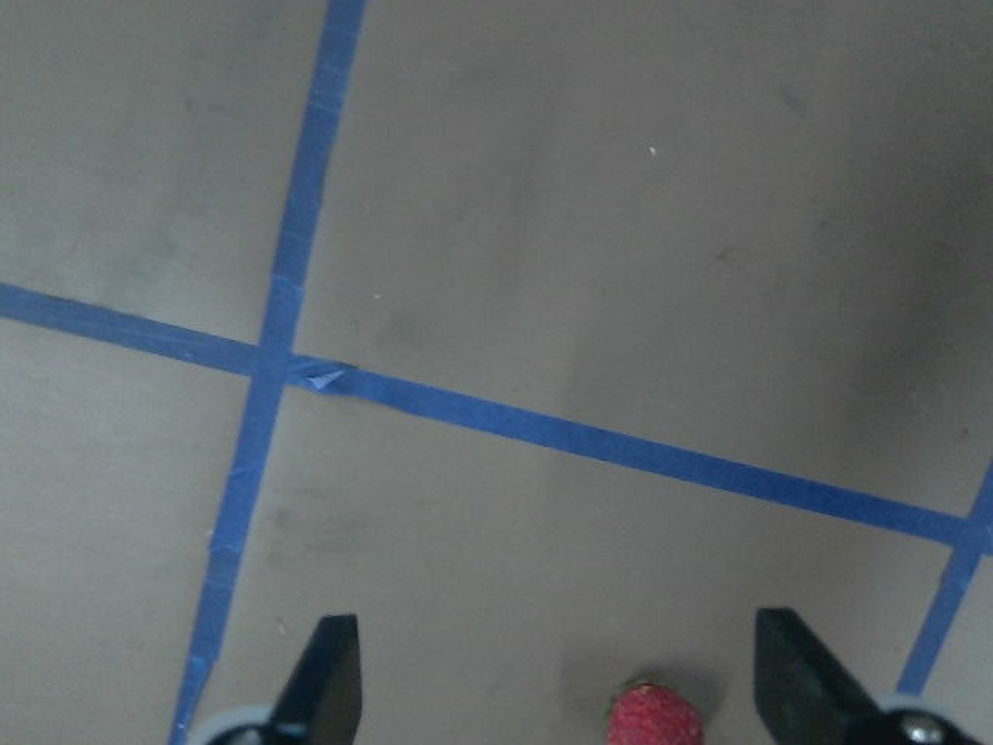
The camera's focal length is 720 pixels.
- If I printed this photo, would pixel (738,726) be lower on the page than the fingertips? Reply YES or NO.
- YES.
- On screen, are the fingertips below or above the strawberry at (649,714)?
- Above.
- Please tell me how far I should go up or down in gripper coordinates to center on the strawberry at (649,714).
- Down by 54 millimetres.
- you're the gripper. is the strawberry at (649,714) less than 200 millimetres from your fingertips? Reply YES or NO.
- YES.
